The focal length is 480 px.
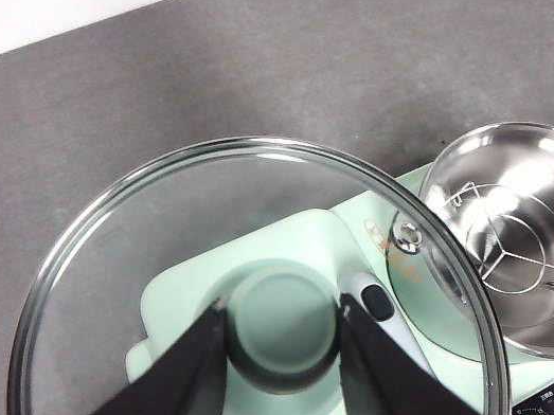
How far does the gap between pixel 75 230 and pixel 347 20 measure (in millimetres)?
455

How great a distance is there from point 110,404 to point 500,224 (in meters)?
0.366

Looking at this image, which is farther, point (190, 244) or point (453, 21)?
point (453, 21)

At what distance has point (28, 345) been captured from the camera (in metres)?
0.151

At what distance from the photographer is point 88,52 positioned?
0.511 meters

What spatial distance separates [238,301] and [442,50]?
19.29 inches

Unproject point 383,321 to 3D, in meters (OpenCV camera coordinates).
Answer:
(0.065, 0.069, 0.294)

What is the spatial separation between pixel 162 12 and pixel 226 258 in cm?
32.8

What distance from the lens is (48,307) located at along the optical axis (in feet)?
0.522

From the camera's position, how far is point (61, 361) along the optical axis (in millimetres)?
402

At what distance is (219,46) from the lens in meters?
0.519

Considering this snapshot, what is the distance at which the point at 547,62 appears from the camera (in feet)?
1.717

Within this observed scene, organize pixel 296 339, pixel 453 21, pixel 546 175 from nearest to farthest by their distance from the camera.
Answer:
pixel 296 339 < pixel 546 175 < pixel 453 21

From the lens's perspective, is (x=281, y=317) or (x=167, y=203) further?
(x=167, y=203)

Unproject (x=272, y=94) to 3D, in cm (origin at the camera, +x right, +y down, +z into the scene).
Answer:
(-0.4, -11.8, 50.0)

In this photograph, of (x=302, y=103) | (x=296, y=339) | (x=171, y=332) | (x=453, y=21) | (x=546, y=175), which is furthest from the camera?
(x=453, y=21)

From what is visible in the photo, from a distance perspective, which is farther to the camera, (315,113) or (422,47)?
(422,47)

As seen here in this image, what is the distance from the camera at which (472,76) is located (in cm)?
51.4

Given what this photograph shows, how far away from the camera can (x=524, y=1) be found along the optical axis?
55.3 cm

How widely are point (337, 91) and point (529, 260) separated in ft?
0.809

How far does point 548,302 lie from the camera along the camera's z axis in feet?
1.239

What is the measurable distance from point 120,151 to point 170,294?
19.3 centimetres

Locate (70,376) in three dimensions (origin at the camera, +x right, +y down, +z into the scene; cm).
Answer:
(-16.8, 13.8, 39.8)
